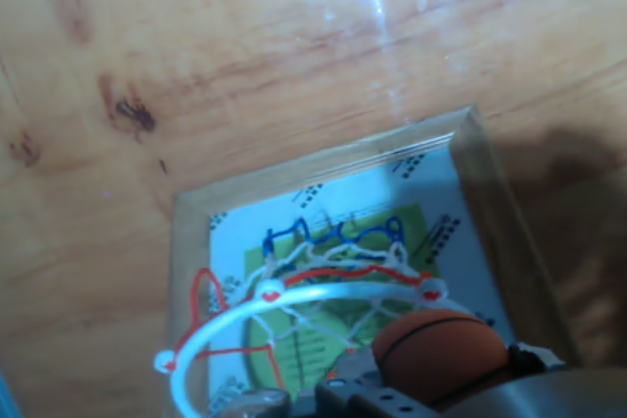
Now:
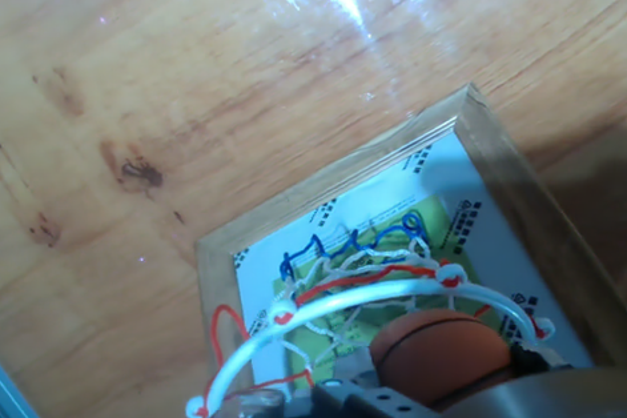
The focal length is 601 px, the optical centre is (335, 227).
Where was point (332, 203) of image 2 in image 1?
[317, 187]
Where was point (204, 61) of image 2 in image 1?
[223, 20]
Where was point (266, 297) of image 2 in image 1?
[237, 265]
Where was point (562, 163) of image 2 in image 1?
[540, 198]
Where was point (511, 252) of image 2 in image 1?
[478, 273]
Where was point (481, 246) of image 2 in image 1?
[452, 262]
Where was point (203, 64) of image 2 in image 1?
[221, 23]
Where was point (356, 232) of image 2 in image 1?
[340, 223]
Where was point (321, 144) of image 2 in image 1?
[319, 128]
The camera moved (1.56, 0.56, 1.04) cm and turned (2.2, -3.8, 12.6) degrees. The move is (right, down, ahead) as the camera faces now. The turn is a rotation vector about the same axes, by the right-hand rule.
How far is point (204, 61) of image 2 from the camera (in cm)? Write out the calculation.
In image 1: (223, 20)
Lens distortion: small
Without the rotation = (223, 20) rotated by (-2.2, 3.8, -12.6) degrees = (226, 72)
Shift in x = 226 - 204 = 22 px
Pixels from centre = 226 - 335 = -109 px
Depth = (focal length · move right - pixels from centre · move ahead) / shift = (601 · 1.56 - (-109) · 1.04) / 22 = (937.56 - (-113.36)) / 22 = 1050.92 / 22 = 47.8 cm
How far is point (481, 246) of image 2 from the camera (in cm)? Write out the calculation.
In image 1: (452, 262)
Lens distortion: small
Without the rotation = (452, 262) rotated by (-2.2, 3.8, -12.6) degrees = (501, 254)
Shift in x = 501 - 481 = 20 px
Pixels from centre = 501 - 335 = 166 px
Depth = (focal length · move right - pixels from centre · move ahead) / shift = (601 · 1.56 - 166 · 1.04) / 20 = (937.56 - 172.64) / 20 = 764.92 / 20 = 38.2 cm
